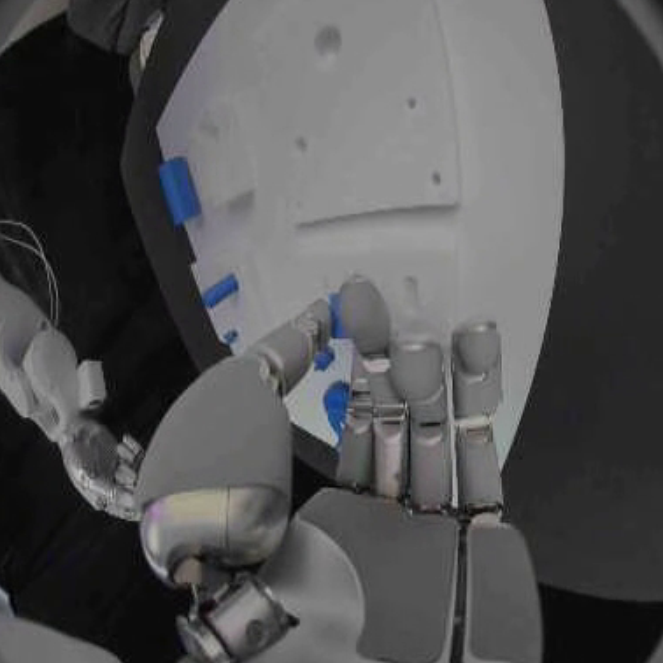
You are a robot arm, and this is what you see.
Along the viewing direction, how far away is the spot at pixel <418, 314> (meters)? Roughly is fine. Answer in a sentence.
In camera coordinates, the spot at pixel <418, 314> has a depth of 0.13 m.

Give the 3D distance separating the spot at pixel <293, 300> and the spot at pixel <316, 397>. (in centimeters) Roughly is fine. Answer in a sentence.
In the real scene, the spot at pixel <293, 300> and the spot at pixel <316, 397> are separated by 10 cm, point to point.

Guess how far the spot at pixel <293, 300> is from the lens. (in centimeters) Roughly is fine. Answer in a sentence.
Looking through the camera, the spot at pixel <293, 300> is about 21 cm away.

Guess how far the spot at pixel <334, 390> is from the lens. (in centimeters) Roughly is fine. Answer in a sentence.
The distance between the lens and the spot at pixel <334, 390> is 22 cm.

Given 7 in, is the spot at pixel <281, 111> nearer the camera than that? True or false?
true

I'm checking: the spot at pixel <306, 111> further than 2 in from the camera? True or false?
true

